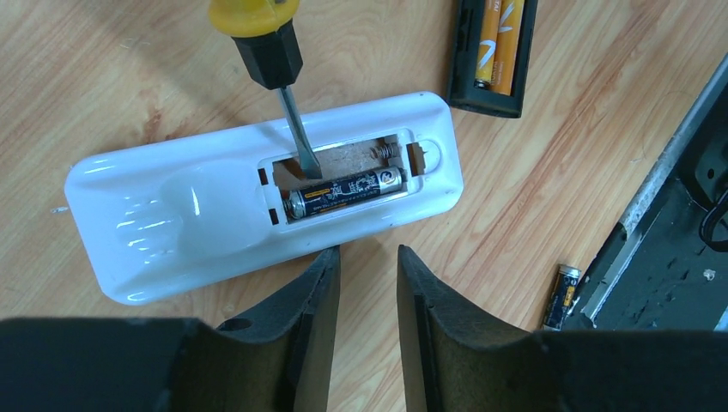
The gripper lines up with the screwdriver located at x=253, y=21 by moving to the left.
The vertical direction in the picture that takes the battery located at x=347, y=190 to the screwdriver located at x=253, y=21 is up.
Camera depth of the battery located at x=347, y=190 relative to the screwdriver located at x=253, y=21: farther.
